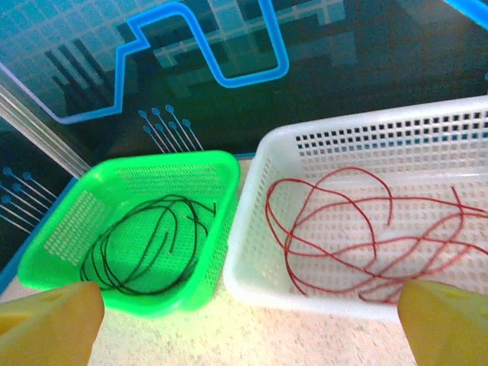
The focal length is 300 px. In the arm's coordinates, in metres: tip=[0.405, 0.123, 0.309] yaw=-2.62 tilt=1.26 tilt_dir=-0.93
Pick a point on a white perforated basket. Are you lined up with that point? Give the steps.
White perforated basket: pixel (252, 293)
Where the gripper would land if lowered vertically: below the picture
Offset right in the picture ≈ -0.067 m
Offset up in the picture ≈ 0.092 m
Picture right, in the arm's axes = (cos(yaw), sin(yaw)) = (cos(-2.62), sin(-2.62)) = (-0.867, -0.498)
Picture up, in the arm's axes = (-sin(yaw), cos(yaw)) = (0.498, -0.867)
Move = offset right · picture right + offset up · picture up = -0.067 · (-0.867, -0.498) + 0.092 · (0.498, -0.867) = (0.104, -0.046) m
New position = tip + move = (0.405, 0.123) + (0.104, -0.046) = (0.509, 0.077) m
Length of the move = √(0.104² + (-0.046)²) = 0.114 m
Lined up (within 0.02 m)? 0.114 ≥ 0.02, so no
